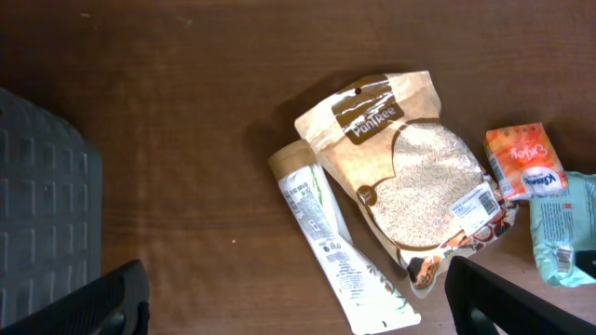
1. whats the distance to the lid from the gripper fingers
The distance from the fingertips to the lid is 20.7 cm.
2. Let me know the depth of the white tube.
The white tube lies at roughly 30.3 cm from the camera.
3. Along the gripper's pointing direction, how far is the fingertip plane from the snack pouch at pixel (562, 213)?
In the pointing direction, the distance still to close between the jaws and the snack pouch at pixel (562, 213) is 18.5 cm.
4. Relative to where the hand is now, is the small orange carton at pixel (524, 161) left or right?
The small orange carton lies to the gripper's right.
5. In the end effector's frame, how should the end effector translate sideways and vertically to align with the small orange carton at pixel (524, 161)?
To center the small orange carton at pixel (524, 161) on the tool axis, the gripper moves 23.4 cm right and 5.7 cm down.
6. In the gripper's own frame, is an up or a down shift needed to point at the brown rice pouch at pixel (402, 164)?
To aim directly at the brown rice pouch at pixel (402, 164), the end effector must shift, in its own frame, down.
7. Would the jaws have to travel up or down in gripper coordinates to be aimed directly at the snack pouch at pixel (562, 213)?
In the gripper's own frame, the vertical direction toward the snack pouch at pixel (562, 213) is down.
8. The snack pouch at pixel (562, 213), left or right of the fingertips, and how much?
Seen from the wrist camera, the snack pouch at pixel (562, 213) is offset from the fingertips by 27.0 cm right.
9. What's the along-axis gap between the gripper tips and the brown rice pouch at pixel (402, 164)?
Moving straight along its axis, the tool tip reaches the level of the brown rice pouch at pixel (402, 164) after 22.8 cm.
